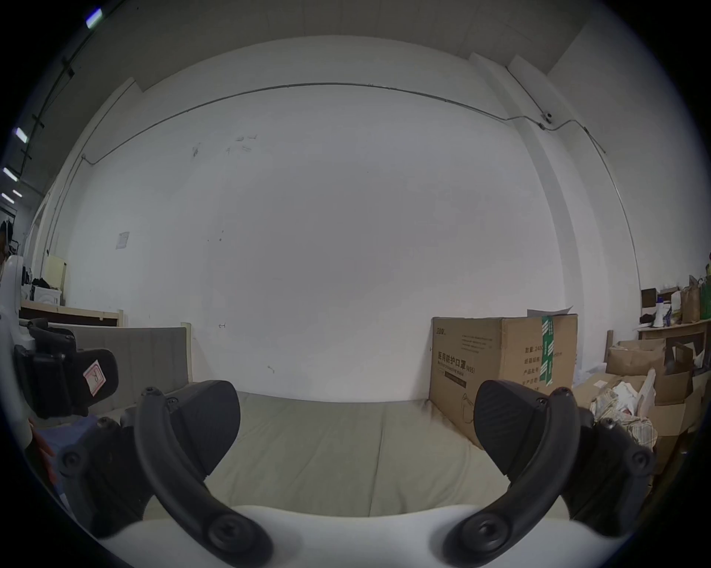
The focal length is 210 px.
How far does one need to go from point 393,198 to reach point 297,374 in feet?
4.044

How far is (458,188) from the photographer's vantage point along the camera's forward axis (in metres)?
1.336

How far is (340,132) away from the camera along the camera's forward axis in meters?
1.359

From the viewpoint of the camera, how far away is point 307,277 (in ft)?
3.873

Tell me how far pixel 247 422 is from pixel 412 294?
42.61 inches

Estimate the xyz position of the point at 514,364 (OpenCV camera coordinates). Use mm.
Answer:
(549, 278, 557)

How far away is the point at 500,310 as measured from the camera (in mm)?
1221

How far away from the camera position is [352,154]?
1330mm

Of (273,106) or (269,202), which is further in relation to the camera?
(273,106)

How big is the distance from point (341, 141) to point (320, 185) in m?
0.454

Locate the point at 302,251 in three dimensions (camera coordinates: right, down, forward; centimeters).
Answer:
(-31.1, -19.2, 120.1)

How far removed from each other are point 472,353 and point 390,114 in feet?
6.228

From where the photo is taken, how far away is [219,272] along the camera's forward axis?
1.141 meters

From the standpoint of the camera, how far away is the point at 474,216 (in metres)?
1.309

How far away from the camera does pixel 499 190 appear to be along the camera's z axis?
4.482 ft

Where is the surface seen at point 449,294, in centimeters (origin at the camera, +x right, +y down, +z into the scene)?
(58.2, 6.3, 121.7)

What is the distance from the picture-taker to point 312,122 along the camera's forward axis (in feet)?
4.474

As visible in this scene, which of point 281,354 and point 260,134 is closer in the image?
point 281,354

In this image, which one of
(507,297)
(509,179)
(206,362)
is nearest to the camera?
(206,362)

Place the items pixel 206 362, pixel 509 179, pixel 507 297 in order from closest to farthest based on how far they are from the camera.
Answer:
pixel 206 362 < pixel 507 297 < pixel 509 179

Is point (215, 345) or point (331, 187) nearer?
point (215, 345)

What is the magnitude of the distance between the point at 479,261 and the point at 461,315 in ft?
1.302

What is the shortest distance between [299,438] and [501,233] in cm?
176.0
